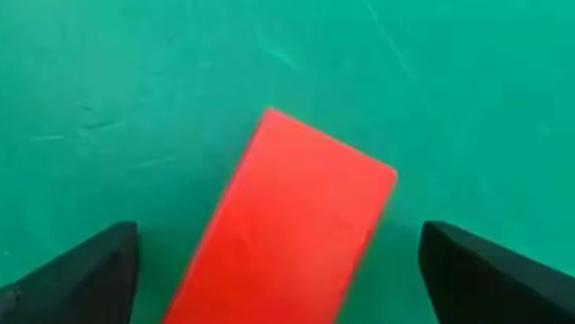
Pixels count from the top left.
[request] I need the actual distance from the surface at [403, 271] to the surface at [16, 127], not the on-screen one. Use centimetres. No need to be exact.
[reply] I get 9 centimetres.
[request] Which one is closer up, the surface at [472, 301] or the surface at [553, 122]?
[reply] Looks like the surface at [472, 301].
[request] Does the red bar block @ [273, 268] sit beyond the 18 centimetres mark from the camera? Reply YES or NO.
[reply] NO
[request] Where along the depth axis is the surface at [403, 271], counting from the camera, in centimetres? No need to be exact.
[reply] Maybe 11 centimetres.
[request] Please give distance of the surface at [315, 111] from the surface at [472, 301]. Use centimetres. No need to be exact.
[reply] That's roughly 5 centimetres.
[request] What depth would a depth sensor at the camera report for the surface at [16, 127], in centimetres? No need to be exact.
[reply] Approximately 10 centimetres.
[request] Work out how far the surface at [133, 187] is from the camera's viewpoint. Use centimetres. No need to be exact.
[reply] 10 centimetres.
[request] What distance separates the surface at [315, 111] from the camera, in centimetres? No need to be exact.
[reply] Roughly 11 centimetres.
